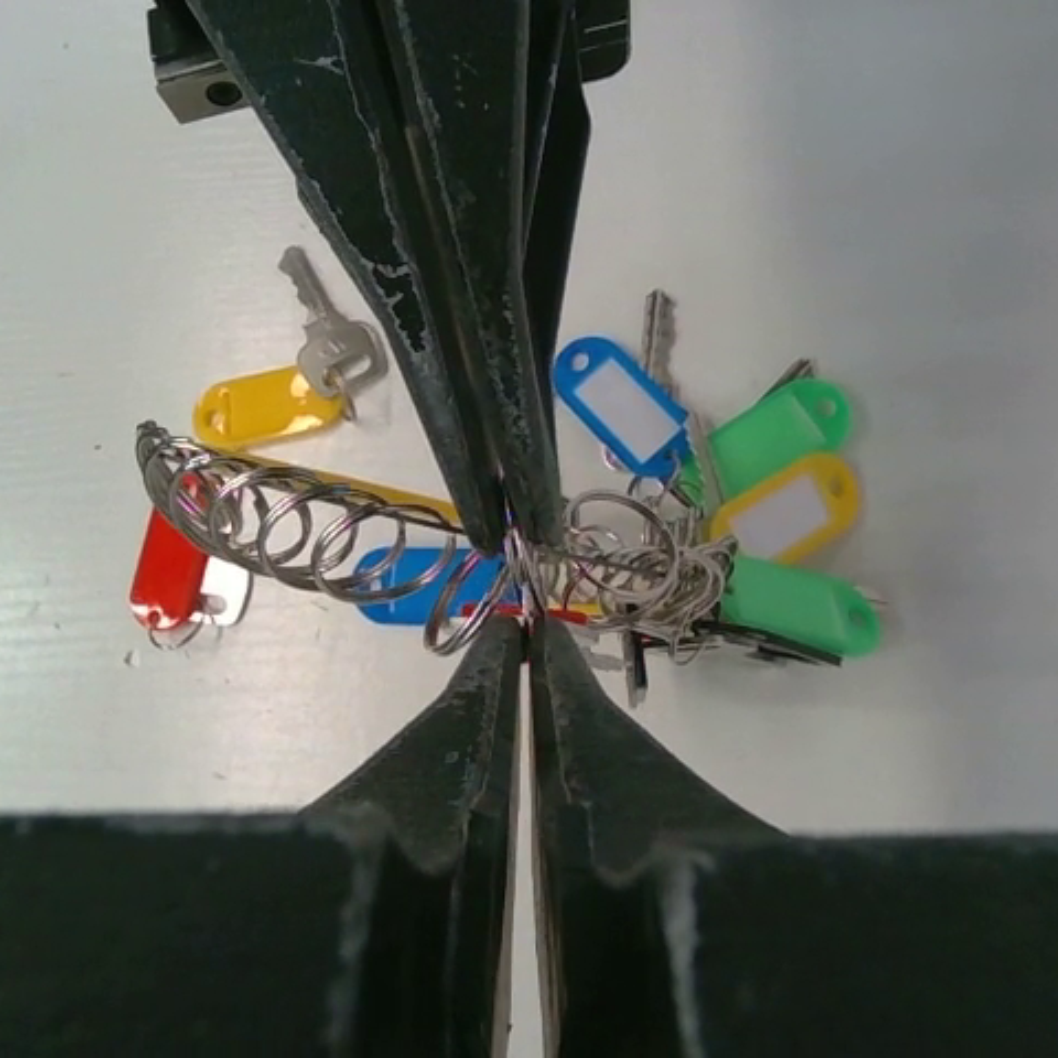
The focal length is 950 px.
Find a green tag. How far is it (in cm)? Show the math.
Position in the image: (783, 600)
Edge pixels: (795, 639), (815, 572)
Size in the image = √((815 − 795)² + (639 − 572)²) = 70 px
Physical size ≈ 1.7 cm
Distance from the camera = focal length × physical size ÷ size in the image = 950 × 1.7 ÷ 70 = 23.1 cm
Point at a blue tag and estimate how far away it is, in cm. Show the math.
Position in the image: (607, 391)
Edge pixels: (595, 434), (649, 379)
Size in the image = √((649 − 595)² + (434 − 379)²) = 77 px
Physical size ≈ 2.2 cm
Distance from the camera = focal length × physical size ÷ size in the image = 950 × 2.2 ÷ 77 = 27.1 cm
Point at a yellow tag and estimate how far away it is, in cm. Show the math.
Position in the image: (790, 516)
Edge pixels: (767, 480), (811, 551)
Size in the image = √((811 − 767)² + (551 − 480)²) = 84 px
Physical size ≈ 2.2 cm
Distance from the camera = focal length × physical size ÷ size in the image = 950 × 2.2 ÷ 84 = 24.9 cm
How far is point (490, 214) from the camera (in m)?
0.118
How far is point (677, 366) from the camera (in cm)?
26.9
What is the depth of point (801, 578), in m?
0.233
